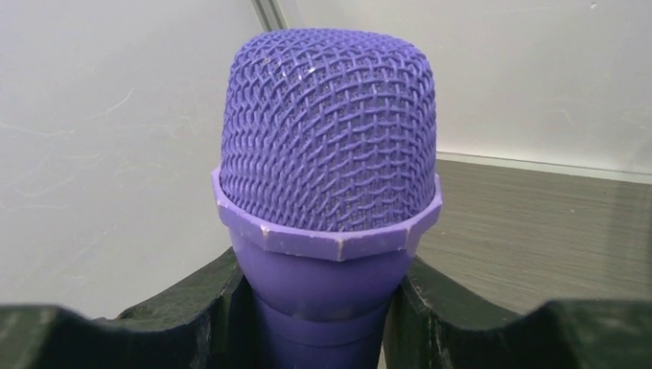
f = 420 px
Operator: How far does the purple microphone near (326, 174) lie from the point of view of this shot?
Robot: Depth: 7.5 cm.
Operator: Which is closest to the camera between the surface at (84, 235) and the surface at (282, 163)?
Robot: Closer: the surface at (282, 163)
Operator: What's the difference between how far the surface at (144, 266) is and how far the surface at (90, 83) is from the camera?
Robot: 9.4 cm farther.
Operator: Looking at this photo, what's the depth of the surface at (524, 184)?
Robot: Looks like 61.8 cm.
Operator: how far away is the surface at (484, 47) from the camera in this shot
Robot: About 57.6 cm.
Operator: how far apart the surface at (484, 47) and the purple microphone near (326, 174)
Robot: Around 58.0 cm.
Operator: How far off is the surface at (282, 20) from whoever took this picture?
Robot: Estimated at 72.8 cm.
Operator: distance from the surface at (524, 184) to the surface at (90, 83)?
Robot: Straight line: 61.5 cm.
